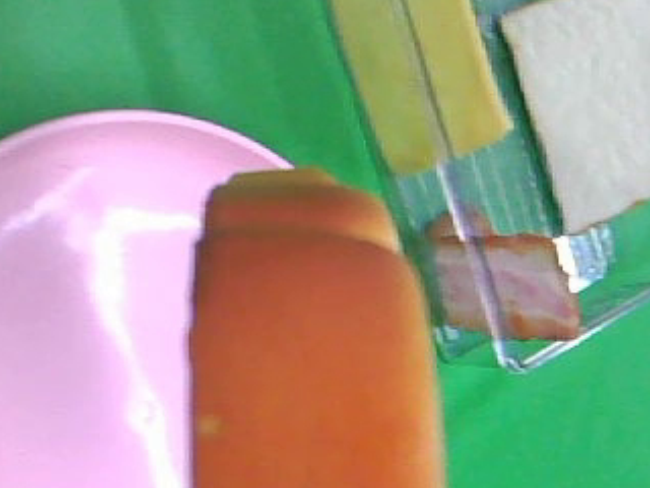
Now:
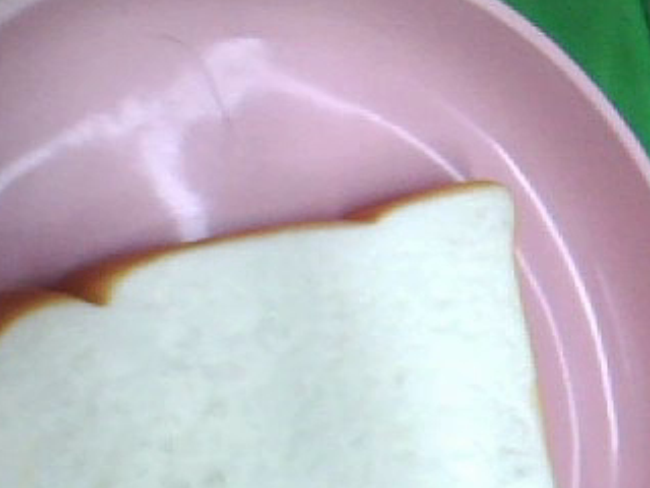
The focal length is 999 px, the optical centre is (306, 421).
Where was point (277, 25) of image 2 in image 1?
[123, 155]
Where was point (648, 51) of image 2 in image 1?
[364, 152]
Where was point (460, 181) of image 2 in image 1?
hidden
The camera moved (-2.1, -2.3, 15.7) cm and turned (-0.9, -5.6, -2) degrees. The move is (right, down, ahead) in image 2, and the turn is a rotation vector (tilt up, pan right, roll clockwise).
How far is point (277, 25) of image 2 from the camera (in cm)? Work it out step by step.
Match in image 1: (123, 155)
Lens distortion: small
Corrected for the turn = (123, 155) rotated by (0.9, 5.6, 2) degrees = (231, 137)
Shift in y = 137 - 25 = 112 px
Pixels from centre = 137 - 421 = -284 px
Depth = (focal length * move down - pixels from centre * move ahead) / shift = (999 * (-2.3) - (-284) * 15.7) / 112 = (-2297.7 - (-4458.8)) / 112 = 2161.1 / 112 = 19.3 cm
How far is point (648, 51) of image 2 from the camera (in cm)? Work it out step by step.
Match in image 1: (364, 152)
Lens distortion: small
Corrected for the turn = (364, 152) rotated by (0.9, 5.6, 2) degrees = (473, 136)
Shift in x = 473 - 648 = -175 px
Pixels from centre = 473 - 306 = 167 px
Depth = (focal length * move right - pixels from centre * move ahead) / shift = (999 * (-2.1) - 167 * 15.7) / (-175) = (-2097.9 - 2621.9) / (-175) = -4719.8 / (-175) = 27.0 cm
